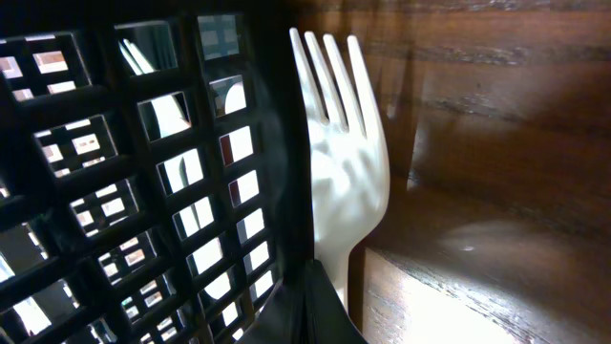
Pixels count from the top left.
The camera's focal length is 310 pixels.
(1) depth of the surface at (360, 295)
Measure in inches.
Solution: 4.2 inches
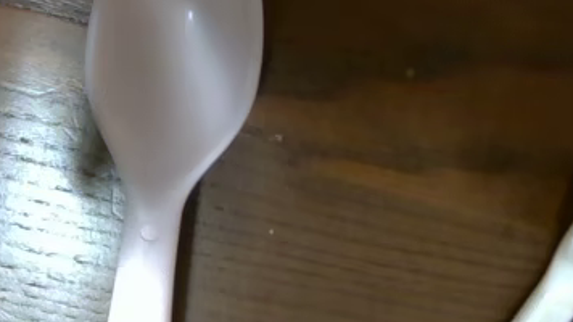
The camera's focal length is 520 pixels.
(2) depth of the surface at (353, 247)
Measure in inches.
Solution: 5.0 inches
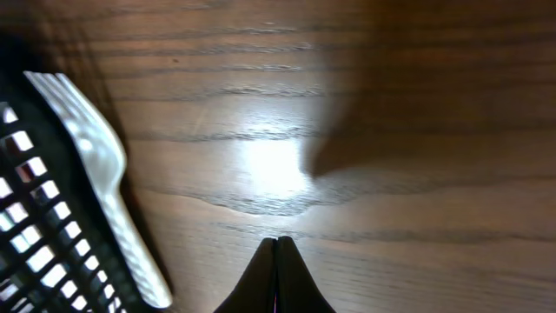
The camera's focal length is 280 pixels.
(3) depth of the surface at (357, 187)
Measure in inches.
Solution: 4.2 inches
